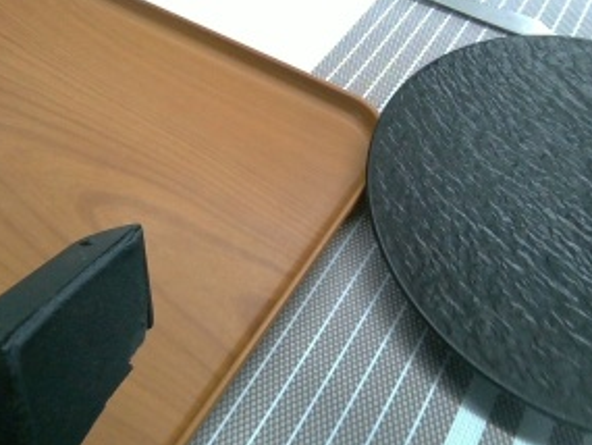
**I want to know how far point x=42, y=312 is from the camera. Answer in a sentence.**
Looking through the camera, point x=42, y=312 is about 63 millimeters away.

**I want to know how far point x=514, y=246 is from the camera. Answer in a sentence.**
Looking through the camera, point x=514, y=246 is about 196 millimeters away.

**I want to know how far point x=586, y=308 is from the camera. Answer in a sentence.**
Looking through the camera, point x=586, y=308 is about 180 millimeters away.

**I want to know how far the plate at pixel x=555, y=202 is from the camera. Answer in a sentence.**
Looking through the camera, the plate at pixel x=555, y=202 is about 206 millimeters away.

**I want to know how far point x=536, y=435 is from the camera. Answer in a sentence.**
Looking through the camera, point x=536, y=435 is about 169 millimeters away.

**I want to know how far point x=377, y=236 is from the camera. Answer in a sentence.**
Looking through the camera, point x=377, y=236 is about 190 millimeters away.

